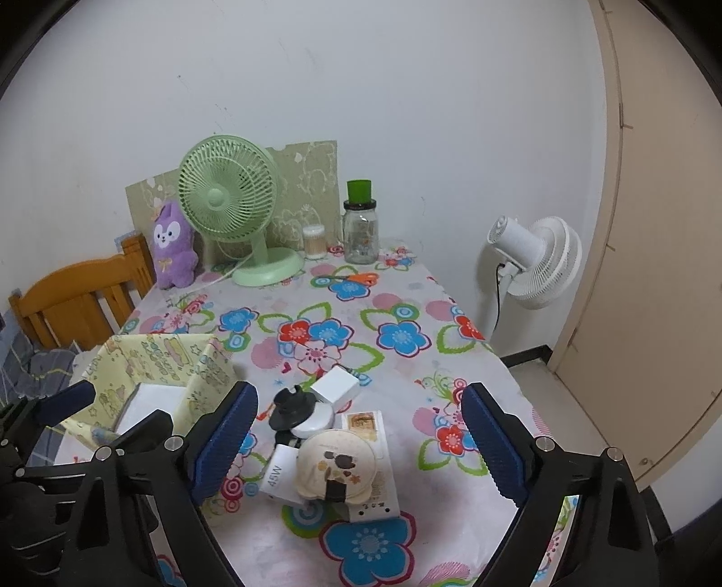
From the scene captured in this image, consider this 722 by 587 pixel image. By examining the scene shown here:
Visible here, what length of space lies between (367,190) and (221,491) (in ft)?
1.876

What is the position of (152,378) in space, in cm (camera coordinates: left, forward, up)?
(29.9, 31.2, -9.9)

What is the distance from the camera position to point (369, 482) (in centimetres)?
20.9

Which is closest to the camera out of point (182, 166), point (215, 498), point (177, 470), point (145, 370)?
point (177, 470)

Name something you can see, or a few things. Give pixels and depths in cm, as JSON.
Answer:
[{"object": "charger", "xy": [280, 474], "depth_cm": 21.7}, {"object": "counter", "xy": [406, 289], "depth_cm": 52.9}, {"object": "green fan", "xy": [228, 199], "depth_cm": 42.2}]

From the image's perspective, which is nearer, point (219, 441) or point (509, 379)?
point (219, 441)

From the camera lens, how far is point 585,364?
96.5cm

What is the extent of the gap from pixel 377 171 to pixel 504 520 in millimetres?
731

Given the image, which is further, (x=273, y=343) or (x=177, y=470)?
(x=273, y=343)

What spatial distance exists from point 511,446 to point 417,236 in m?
0.757

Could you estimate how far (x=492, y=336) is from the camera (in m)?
1.097

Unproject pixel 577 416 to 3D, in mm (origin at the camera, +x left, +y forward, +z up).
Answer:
(-1048, 948, -512)

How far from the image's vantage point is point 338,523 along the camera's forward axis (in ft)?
0.650

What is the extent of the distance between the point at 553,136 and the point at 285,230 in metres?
0.930

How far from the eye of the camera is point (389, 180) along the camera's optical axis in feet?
2.189

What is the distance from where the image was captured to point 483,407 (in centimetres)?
9.0

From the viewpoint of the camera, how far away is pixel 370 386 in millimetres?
338

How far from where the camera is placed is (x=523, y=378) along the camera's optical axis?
3.913 ft
